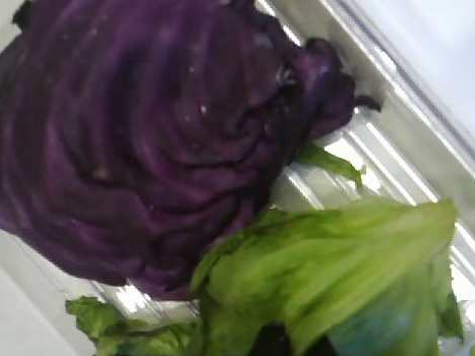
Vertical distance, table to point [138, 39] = 1.6 inches
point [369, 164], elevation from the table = 0.0 inches
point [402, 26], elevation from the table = 0.0 inches
